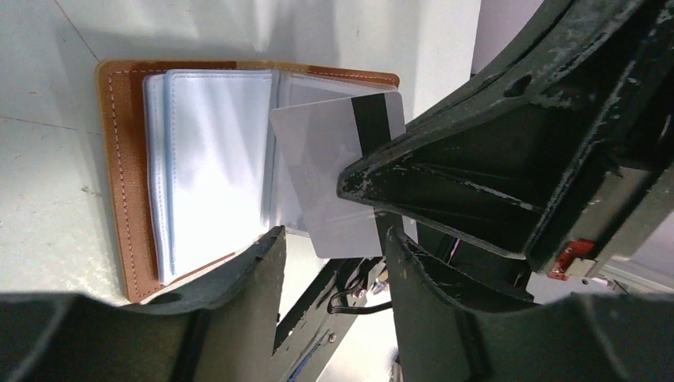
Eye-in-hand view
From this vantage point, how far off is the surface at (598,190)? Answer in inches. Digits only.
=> 4.0
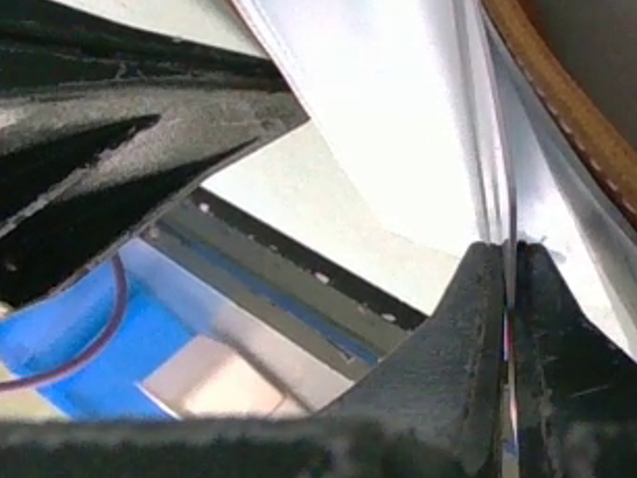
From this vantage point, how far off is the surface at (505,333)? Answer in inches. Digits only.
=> 4.2
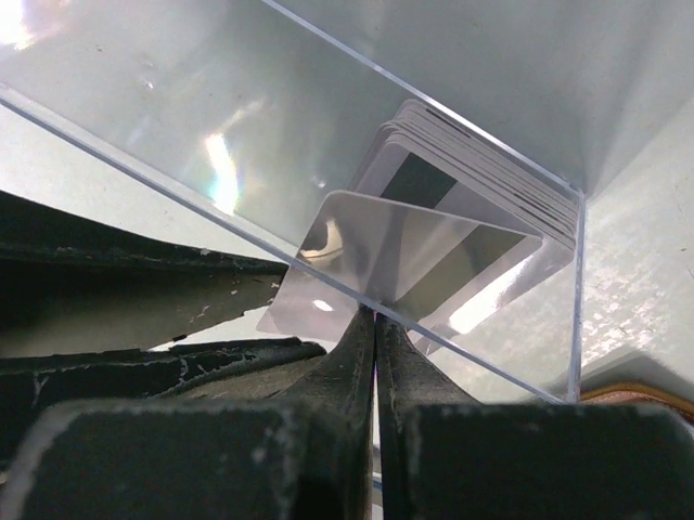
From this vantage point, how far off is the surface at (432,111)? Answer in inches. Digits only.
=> 4.6
